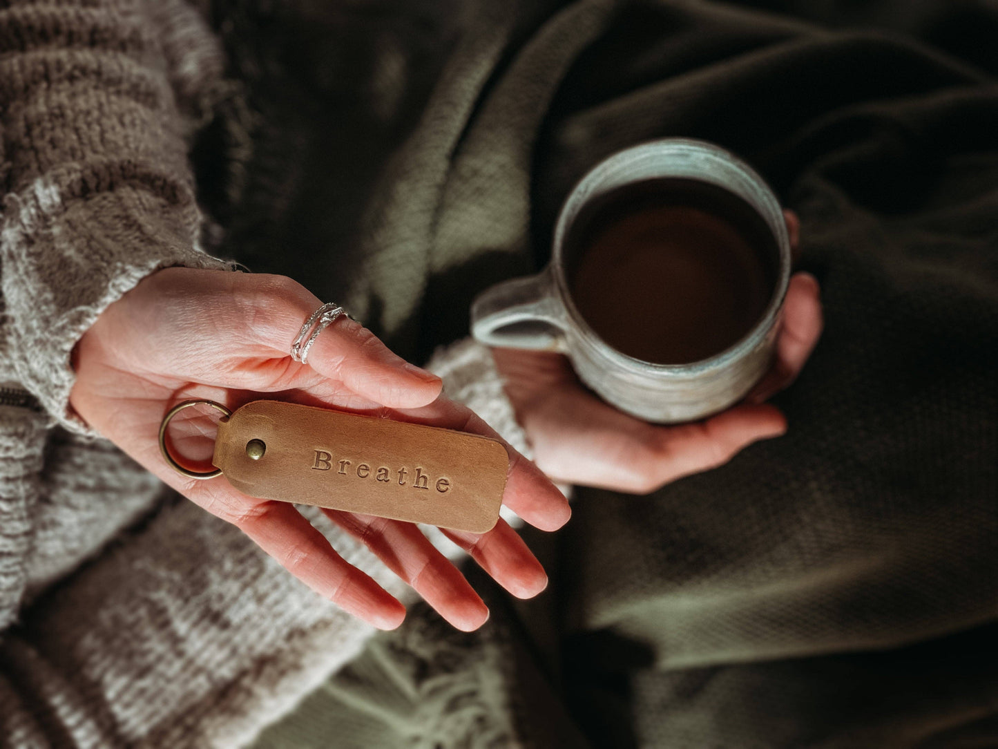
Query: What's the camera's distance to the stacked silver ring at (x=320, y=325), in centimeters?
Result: Around 30.4 cm.
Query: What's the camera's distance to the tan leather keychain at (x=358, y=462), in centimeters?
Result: Around 31.1 cm.
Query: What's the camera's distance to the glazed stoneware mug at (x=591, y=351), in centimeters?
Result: Around 33.6 cm.
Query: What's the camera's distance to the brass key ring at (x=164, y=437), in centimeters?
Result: Around 33.8 cm.
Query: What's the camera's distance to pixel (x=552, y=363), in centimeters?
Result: Around 41.7 cm.
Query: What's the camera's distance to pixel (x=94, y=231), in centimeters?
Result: Around 35.0 cm.
